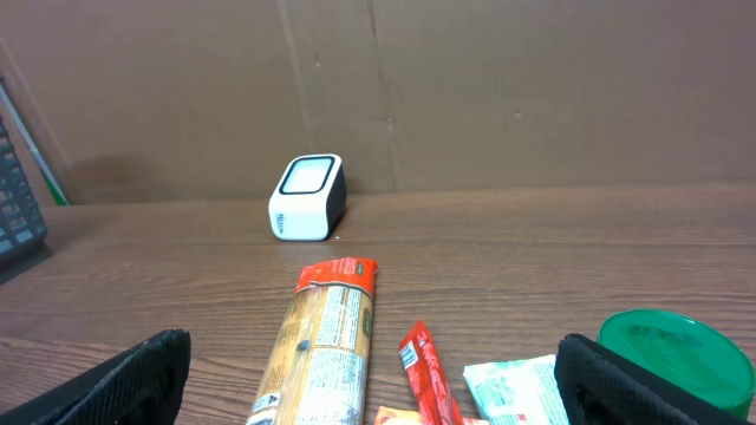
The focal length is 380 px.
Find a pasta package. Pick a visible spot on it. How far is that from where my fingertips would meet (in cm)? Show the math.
Where the fingertips would meet: pixel (373, 351), depth ~ 9.5 cm
Pasta package: pixel (311, 391), depth ~ 26.8 cm
Ahead = object depth - fingertip depth = 26.8 - 9.5 = 17.3 cm
Right of the fingertips ~ -4.4 cm
Down from the fingertips ~ 9.2 cm
Distance = sqrt(ahead**2 + right**2 + down**2) = sqrt(17.3**2 + (-4.4)**2 + 9.2**2) = 20.1 cm
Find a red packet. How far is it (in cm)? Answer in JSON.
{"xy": [437, 403], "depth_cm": 24.7}
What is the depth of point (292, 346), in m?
0.315
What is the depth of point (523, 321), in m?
0.342
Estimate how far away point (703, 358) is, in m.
0.191
